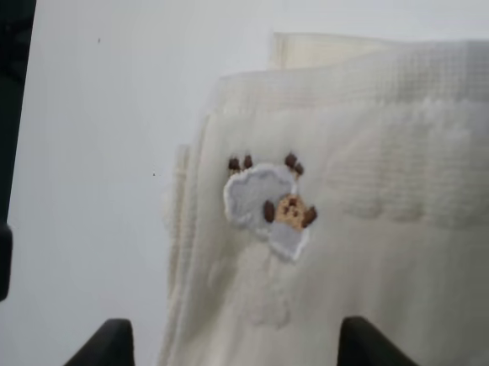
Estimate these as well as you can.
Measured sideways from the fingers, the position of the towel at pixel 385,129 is 37 millimetres right.
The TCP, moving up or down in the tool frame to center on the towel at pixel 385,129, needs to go 43 millimetres up.
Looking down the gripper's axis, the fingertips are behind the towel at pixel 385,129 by 20 millimetres.
